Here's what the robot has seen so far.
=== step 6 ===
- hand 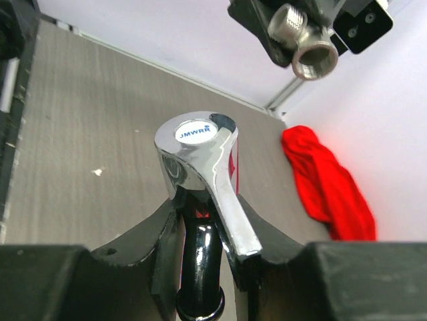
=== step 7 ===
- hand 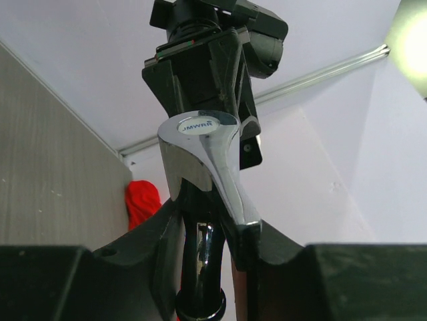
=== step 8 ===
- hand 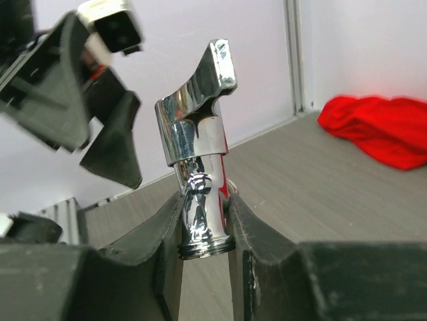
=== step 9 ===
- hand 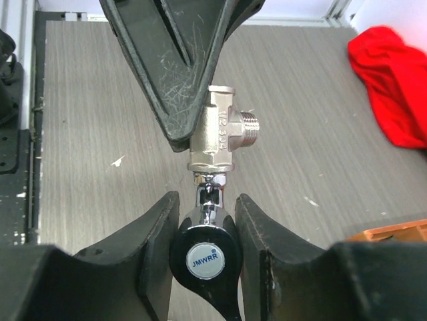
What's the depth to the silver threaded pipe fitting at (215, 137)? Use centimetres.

Estimated at 14 cm.

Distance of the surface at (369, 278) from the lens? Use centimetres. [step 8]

Around 3 cm.

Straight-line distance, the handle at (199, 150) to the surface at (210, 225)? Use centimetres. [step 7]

I get 3 cm.

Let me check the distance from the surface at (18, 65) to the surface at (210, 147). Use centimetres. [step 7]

Around 60 cm.

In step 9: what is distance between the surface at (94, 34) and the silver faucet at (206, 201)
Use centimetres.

Best guess: 53 cm.

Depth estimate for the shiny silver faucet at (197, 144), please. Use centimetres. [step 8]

About 12 cm from the camera.

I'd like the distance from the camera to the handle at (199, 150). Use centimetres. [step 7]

9 cm, roughly.

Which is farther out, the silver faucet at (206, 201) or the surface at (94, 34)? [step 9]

The surface at (94, 34), it's more distant.

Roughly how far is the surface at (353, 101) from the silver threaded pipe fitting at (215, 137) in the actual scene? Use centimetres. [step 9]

Roughly 54 cm.

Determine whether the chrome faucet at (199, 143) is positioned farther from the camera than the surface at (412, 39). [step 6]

No.

